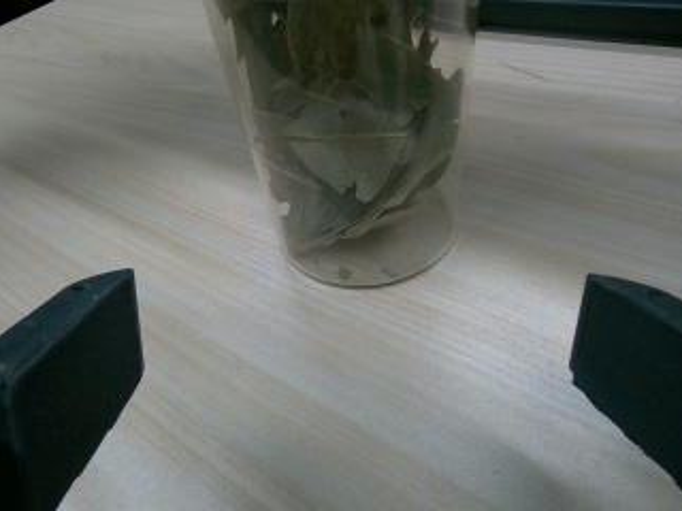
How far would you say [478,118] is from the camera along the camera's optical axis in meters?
0.208

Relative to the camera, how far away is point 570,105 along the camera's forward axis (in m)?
0.205

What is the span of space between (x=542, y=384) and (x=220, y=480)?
0.283 feet

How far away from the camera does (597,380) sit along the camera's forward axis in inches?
3.46

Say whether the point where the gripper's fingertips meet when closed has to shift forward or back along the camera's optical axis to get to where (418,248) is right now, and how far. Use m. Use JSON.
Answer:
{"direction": "forward", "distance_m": 0.033}

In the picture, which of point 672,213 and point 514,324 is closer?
point 514,324

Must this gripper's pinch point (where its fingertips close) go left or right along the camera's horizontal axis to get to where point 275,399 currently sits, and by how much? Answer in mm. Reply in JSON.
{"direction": "left", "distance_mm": 20}

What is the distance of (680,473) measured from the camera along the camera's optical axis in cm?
7.3

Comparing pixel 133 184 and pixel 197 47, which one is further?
pixel 197 47

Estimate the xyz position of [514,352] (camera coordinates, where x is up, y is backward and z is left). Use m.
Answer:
(-0.027, -0.130, -0.048)

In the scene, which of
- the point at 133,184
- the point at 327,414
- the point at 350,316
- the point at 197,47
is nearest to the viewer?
the point at 327,414

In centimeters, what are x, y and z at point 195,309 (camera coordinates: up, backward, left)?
(-1.8, -15.4, 4.9)

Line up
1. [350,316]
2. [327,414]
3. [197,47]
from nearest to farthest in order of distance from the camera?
[327,414] → [350,316] → [197,47]

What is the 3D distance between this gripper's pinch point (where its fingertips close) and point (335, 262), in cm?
3.4

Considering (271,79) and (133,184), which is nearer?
(271,79)

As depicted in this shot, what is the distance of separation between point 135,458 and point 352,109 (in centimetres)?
10.7

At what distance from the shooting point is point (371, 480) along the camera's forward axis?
112mm

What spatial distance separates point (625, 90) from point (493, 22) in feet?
0.281

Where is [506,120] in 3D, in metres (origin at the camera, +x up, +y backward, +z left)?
(0.059, -0.204, -0.071)

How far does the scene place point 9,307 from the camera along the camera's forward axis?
0.165 m

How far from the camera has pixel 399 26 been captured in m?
0.101

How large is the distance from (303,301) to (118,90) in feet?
0.709

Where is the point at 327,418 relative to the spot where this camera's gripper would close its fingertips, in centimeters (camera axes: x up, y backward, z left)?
(-3.7, -1.1, 0.6)

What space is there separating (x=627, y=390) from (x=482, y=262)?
0.245 feet

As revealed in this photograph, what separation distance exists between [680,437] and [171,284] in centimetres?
14.5

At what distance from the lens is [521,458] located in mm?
112

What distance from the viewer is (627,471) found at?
4.24 inches
